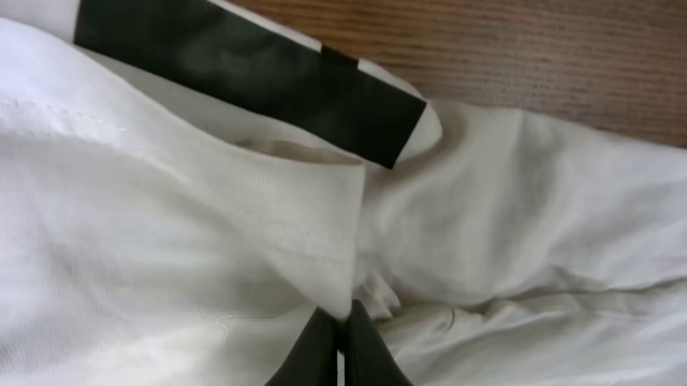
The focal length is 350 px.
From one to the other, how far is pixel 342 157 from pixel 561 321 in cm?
11.7

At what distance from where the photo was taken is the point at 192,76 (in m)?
0.09

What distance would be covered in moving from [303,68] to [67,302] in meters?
0.10

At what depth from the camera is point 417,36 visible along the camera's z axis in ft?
0.35

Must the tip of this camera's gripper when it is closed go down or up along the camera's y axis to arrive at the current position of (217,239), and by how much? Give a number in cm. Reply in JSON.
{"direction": "up", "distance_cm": 2.0}

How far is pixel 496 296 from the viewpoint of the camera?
0.450 feet

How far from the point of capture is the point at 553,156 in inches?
5.14

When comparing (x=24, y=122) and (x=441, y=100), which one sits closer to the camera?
(x=24, y=122)

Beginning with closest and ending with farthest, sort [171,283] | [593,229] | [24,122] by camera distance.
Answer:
[24,122] < [171,283] < [593,229]

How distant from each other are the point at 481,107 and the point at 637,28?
0.239ft

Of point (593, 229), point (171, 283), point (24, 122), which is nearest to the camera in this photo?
point (24, 122)

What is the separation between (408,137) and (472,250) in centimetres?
5.1

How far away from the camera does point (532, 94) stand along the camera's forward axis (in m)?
0.13

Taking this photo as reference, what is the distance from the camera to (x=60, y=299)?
0.10m

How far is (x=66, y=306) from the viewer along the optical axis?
0.10 m

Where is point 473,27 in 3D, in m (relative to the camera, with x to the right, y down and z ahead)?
(0.042, -0.054, 0.112)

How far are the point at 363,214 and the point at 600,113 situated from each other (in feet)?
0.34

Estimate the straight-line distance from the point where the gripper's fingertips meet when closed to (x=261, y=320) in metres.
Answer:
0.04

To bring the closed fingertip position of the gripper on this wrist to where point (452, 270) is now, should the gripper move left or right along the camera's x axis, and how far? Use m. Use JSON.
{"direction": "right", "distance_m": 0.041}

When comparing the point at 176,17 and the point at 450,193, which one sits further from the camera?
the point at 450,193

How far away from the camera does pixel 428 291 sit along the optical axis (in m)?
0.13

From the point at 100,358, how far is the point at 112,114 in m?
0.07

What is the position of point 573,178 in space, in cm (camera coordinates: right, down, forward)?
(8.9, -0.6, 13.4)

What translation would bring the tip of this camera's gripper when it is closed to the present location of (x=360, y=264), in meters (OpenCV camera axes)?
(0.006, -0.010, 0.025)

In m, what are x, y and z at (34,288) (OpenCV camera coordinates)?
(-0.085, 0.026, 0.095)

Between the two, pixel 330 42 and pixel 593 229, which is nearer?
pixel 330 42

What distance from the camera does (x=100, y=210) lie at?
9.5 centimetres
